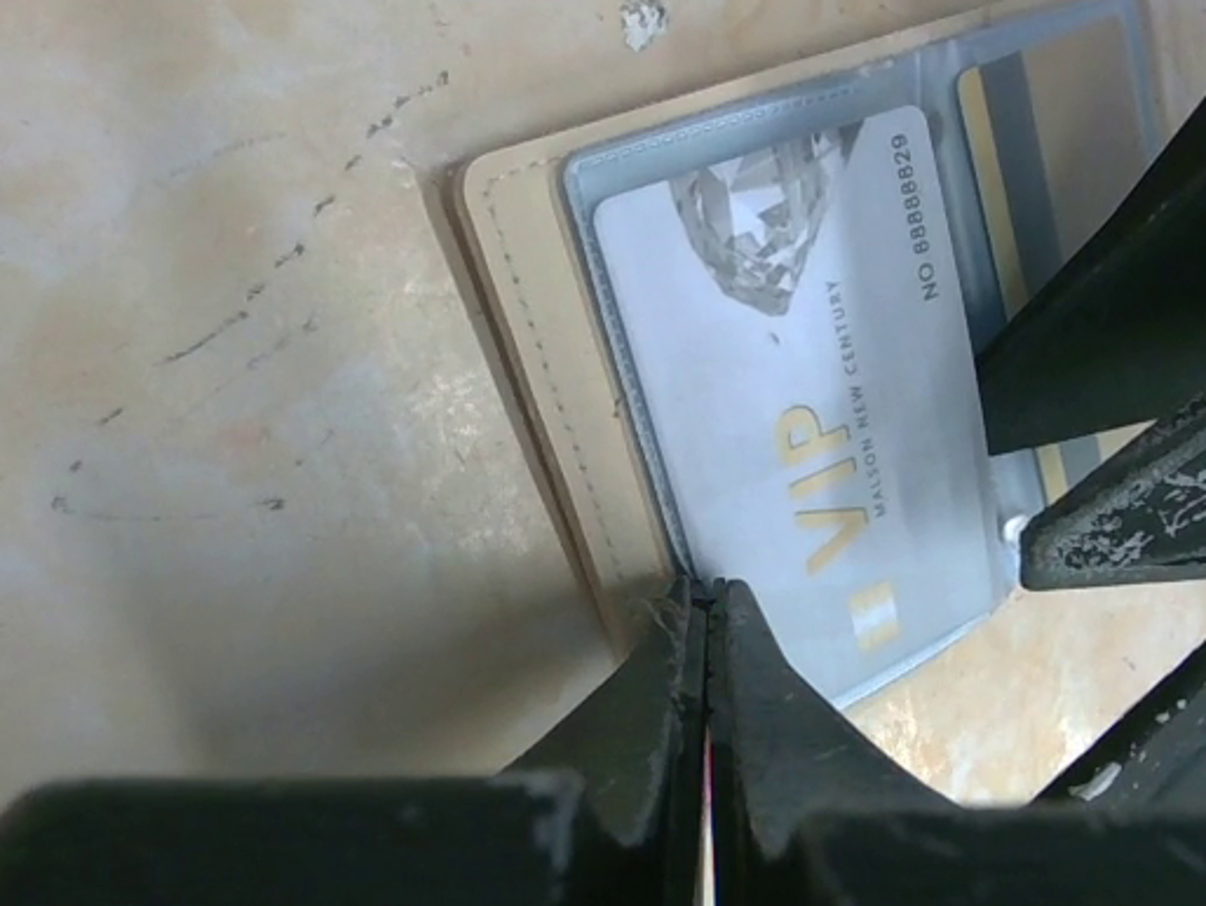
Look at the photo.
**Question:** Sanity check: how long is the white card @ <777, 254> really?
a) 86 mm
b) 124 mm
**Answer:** a

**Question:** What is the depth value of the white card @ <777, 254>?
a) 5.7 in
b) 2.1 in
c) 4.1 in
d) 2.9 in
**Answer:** a

